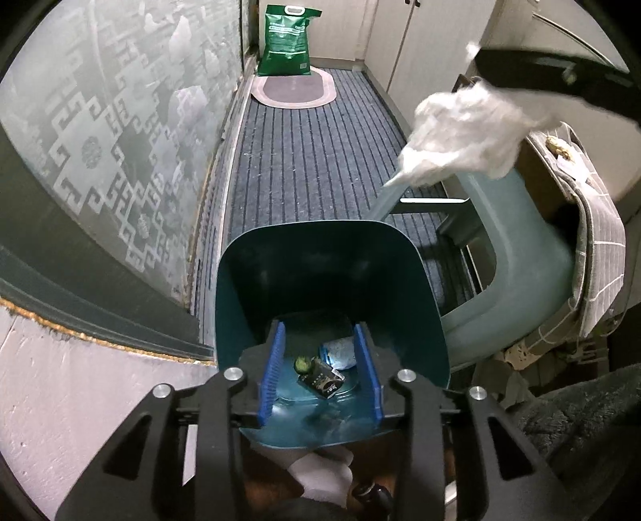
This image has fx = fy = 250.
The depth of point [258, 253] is 11.2 inches.
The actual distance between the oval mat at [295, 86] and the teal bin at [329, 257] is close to 39.9 inches.
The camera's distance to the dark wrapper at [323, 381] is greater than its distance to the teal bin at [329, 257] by 3.2 inches.
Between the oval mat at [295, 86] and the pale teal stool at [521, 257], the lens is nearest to the pale teal stool.
